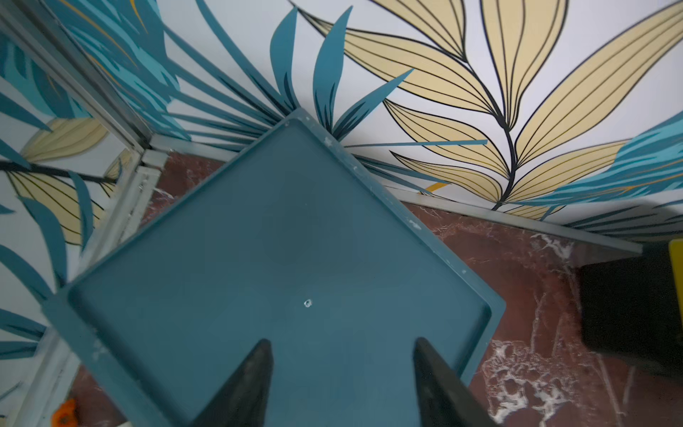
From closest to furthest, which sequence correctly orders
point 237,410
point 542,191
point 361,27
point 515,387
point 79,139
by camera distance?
point 237,410
point 361,27
point 79,139
point 515,387
point 542,191

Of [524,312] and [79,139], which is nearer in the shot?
[79,139]

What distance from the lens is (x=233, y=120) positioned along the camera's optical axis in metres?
0.351

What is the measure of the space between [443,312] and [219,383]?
0.136 meters

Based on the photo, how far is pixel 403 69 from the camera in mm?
249

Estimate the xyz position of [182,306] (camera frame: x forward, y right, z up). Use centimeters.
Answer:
(13.3, -8.8, -4.9)

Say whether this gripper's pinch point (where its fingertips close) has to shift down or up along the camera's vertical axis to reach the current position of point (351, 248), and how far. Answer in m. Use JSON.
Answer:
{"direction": "up", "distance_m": 0.028}

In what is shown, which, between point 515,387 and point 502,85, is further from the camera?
point 515,387

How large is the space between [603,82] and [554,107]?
39 mm

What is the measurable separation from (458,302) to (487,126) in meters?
0.236

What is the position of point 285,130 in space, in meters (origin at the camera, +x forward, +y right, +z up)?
(0.179, -0.042, 0.058)

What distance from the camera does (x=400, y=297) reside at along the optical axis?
15.6cm

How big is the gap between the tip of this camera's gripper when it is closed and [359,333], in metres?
0.054

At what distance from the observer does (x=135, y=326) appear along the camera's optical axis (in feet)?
0.412

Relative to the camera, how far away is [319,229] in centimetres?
16.0

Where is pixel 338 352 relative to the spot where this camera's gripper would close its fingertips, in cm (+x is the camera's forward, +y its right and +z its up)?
(4.4, -0.2, -2.6)

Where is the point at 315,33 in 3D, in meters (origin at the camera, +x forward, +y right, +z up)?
(0.228, -0.024, 0.160)

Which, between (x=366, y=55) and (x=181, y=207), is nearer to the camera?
(x=181, y=207)

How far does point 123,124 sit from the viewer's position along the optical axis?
35.4 centimetres

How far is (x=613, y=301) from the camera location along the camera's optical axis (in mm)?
389

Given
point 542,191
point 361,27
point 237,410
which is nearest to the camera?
point 237,410

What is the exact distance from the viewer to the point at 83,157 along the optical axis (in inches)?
13.21

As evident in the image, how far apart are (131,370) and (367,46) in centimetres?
28.4

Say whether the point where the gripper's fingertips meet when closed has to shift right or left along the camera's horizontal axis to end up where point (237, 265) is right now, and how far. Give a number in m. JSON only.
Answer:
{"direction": "left", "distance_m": 0.062}

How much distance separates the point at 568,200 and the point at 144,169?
72.5cm

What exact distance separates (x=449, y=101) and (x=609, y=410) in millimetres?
536

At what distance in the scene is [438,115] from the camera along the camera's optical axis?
29.5 centimetres
